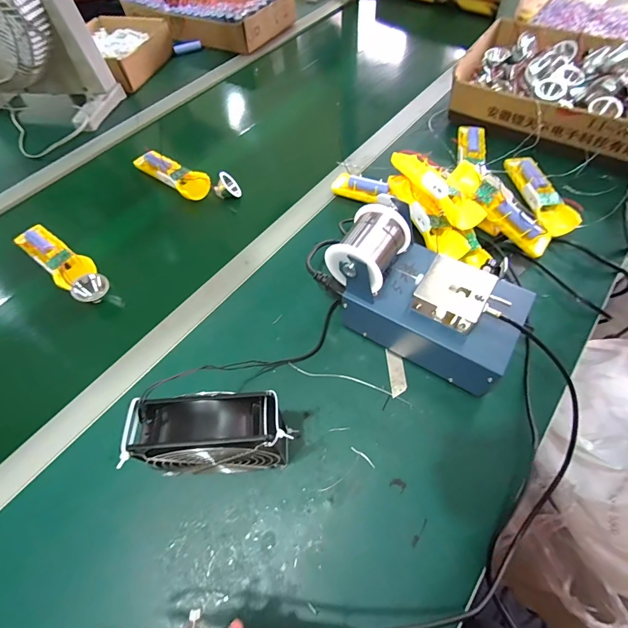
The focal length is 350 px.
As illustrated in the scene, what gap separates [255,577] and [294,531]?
0.050 m

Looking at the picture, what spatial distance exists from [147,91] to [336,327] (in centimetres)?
80.2

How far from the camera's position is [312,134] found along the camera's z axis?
1.260m

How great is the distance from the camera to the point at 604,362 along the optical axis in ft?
2.452

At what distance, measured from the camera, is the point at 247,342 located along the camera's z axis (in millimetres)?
440

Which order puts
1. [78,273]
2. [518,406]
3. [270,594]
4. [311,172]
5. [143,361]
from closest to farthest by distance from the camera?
[270,594], [518,406], [143,361], [78,273], [311,172]

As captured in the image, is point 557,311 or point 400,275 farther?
point 557,311

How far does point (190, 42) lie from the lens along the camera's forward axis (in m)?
0.845

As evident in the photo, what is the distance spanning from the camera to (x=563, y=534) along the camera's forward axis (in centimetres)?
71.6

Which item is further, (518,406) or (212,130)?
(212,130)

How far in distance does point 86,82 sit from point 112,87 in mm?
47

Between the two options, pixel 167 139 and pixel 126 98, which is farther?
pixel 167 139

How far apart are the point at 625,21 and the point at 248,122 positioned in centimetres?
102.5

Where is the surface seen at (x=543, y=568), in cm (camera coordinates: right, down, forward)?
(46.0, 51.1, 71.0)

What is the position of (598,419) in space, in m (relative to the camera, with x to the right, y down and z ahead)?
(0.604, 0.225, 0.750)

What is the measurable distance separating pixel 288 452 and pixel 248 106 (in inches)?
48.75

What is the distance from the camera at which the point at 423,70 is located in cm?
105.0

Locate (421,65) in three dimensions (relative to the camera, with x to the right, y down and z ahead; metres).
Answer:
(0.320, -0.737, 1.049)

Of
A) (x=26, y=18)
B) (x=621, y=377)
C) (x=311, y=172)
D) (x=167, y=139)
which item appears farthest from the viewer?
(x=311, y=172)

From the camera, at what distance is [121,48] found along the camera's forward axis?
31.74 inches

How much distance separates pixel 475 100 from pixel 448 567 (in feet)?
2.198

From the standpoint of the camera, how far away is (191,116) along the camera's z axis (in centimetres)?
118.9

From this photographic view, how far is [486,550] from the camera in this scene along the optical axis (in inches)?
12.69
